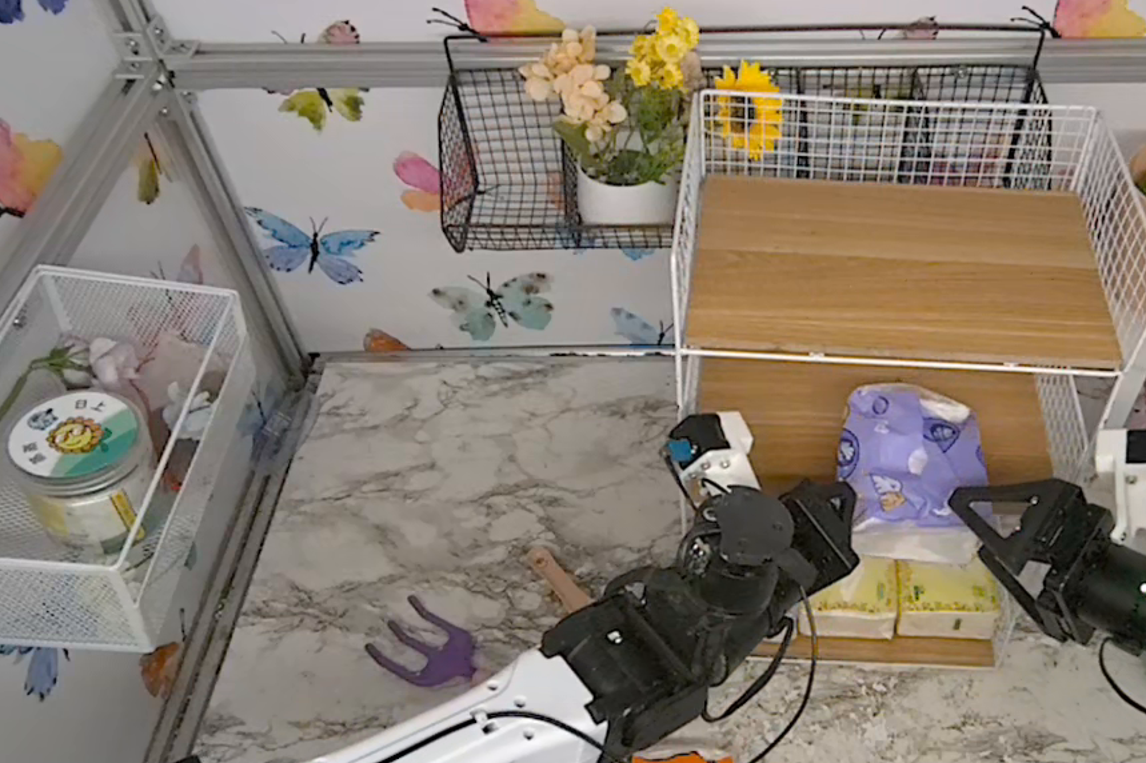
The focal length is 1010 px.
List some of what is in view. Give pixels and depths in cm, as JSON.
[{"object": "purple pink garden fork", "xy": [440, 664], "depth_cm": 97.1}]
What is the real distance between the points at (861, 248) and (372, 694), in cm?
61.9
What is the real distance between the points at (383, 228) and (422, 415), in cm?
21.6
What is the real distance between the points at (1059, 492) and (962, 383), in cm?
24.6
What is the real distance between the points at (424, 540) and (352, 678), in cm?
16.2
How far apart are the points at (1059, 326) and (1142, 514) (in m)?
0.138
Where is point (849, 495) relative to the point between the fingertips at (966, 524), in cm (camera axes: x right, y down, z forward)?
-8.1, -2.0, 2.6
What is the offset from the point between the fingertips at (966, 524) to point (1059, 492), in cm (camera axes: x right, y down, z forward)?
3.8, -2.6, -8.8
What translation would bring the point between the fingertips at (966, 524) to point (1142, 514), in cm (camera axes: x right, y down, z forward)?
10.5, -1.1, -5.2
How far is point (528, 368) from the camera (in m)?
1.229
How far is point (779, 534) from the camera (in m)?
0.567
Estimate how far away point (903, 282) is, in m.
0.710
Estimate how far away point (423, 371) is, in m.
1.229
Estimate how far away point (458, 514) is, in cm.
109.5
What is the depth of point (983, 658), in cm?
97.1
